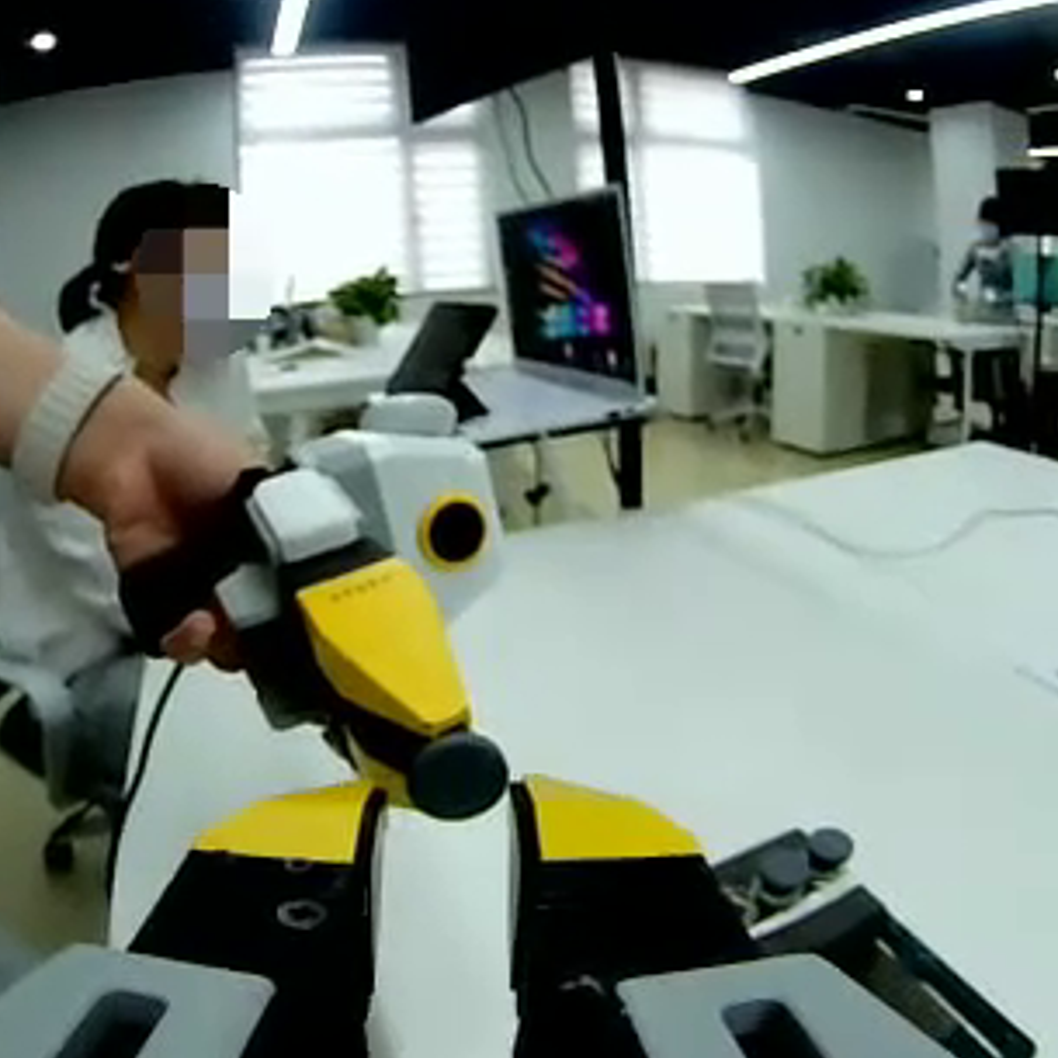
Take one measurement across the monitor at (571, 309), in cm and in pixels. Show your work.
True span ≈ 21.8 cm
Edge pixels: (559, 203), (578, 368)
Span in pixels = sqrt((578 - 559)^2 + (368 - 203)^2) = 166 px
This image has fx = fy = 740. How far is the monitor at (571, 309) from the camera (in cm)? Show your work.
Depth = focal length * true span / span in pixels = 740 * 21.8 / 166 = 97.2 cm
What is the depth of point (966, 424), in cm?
327.3
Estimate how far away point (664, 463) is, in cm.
367.9
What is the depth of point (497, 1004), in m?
0.221
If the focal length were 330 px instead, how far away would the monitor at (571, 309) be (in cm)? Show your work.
Depth = focal length * true span / span in pixels = 330 * 21.8 / 166 = 43.3 cm
